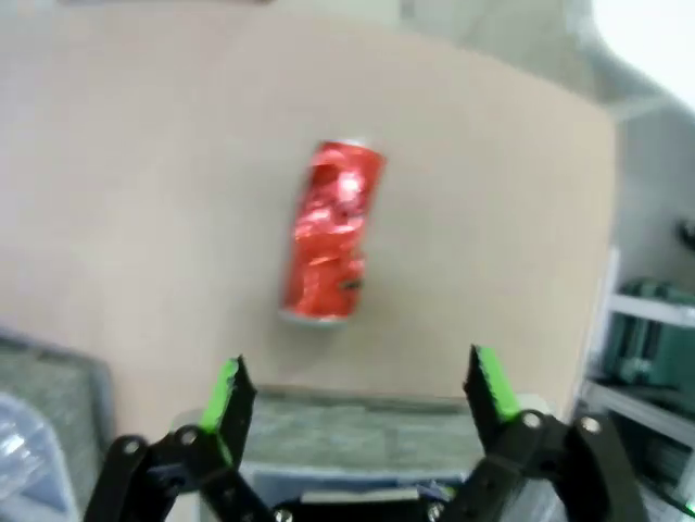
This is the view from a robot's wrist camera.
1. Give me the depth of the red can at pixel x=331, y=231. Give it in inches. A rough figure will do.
11 in
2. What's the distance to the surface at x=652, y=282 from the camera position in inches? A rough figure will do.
49 in
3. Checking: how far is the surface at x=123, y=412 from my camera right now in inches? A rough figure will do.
12 in
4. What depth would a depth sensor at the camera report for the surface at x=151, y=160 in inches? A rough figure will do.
11 in
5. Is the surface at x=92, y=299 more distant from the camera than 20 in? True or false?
false
